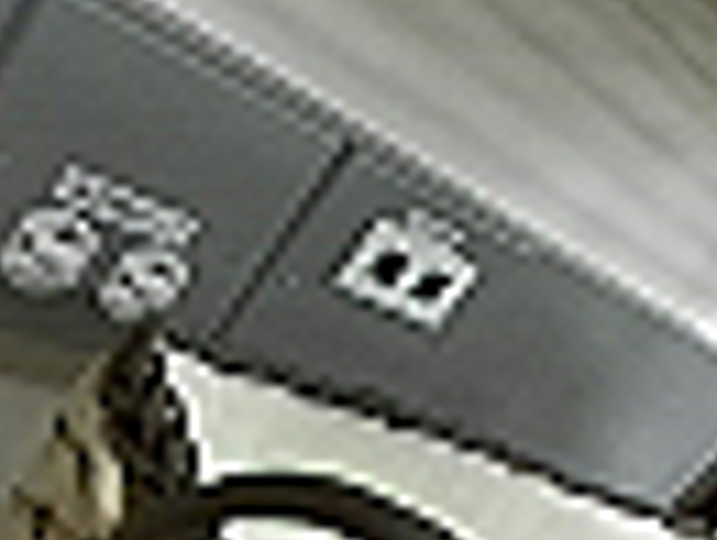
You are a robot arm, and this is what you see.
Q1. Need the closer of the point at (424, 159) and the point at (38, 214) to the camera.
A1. the point at (38, 214)

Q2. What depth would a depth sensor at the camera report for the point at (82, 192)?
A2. 344 mm

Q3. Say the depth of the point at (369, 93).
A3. 434 mm

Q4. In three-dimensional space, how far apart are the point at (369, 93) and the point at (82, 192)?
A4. 143 mm

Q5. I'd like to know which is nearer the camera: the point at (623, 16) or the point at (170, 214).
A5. the point at (170, 214)

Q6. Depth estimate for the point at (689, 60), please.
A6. 517 mm

